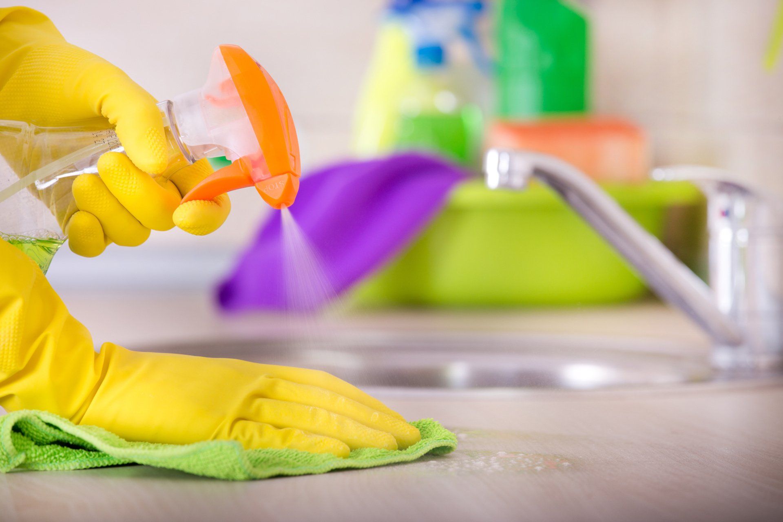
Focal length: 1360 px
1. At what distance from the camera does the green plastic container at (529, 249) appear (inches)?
The depth is 48.5 inches.
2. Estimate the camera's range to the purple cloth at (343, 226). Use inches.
It's roughly 47.6 inches from the lens.
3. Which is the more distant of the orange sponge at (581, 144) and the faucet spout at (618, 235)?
I think the orange sponge.
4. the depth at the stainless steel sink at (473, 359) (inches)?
It's about 40.5 inches away.
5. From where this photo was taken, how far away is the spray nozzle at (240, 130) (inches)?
Maybe 26.5 inches.
